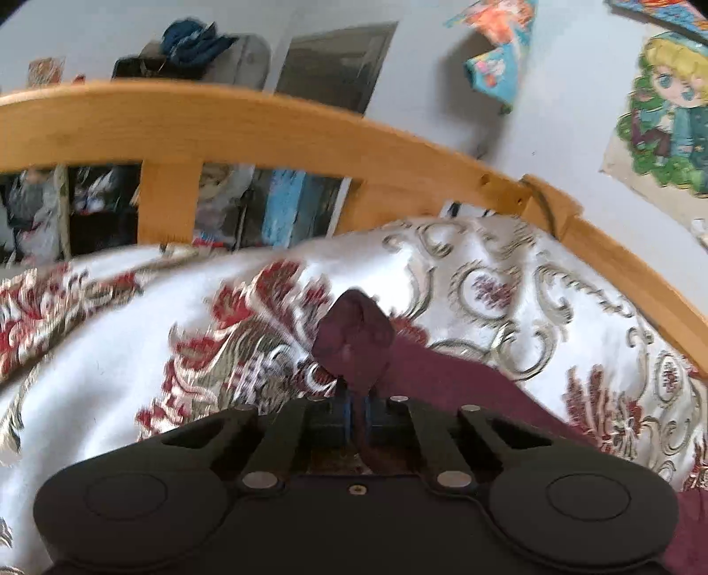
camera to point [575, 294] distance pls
About 26 centimetres.

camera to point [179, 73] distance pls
About 117 centimetres.

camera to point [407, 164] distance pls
About 28 centimetres.

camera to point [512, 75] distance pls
About 40 centimetres.

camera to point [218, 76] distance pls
About 140 centimetres.

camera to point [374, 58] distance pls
About 84 centimetres.

